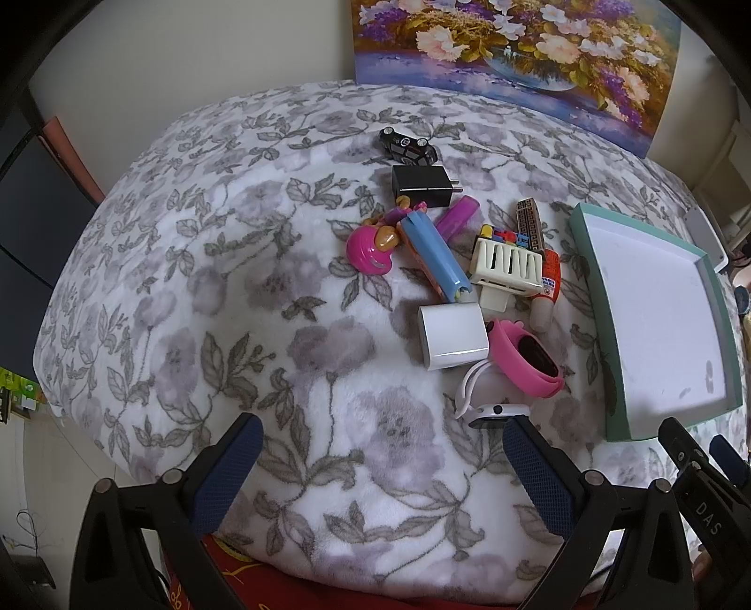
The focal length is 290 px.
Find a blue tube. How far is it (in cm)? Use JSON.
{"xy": [434, 250], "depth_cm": 18.5}
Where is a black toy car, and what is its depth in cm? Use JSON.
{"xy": [407, 147], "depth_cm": 26.0}
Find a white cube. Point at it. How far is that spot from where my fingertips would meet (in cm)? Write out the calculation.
Where the fingertips would meet: at (379, 405), depth ≈ 13.1 cm
White cube: at (452, 336), depth ≈ 18.3 cm
Forward = object depth − fingertip depth = 18.3 − 13.1 = 5.2 cm
Right of the fingertips ≈ 4.7 cm
Down from the fingertips ≈ -3.1 cm
Straight-line distance = √(forward² + right² + down²) = √(5.2² + 4.7² + (-3.1)²) = 7.7 cm
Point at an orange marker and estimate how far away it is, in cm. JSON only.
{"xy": [548, 281], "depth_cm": 20.2}
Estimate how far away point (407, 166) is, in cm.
24.3
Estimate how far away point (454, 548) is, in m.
0.153
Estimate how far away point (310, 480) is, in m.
0.176
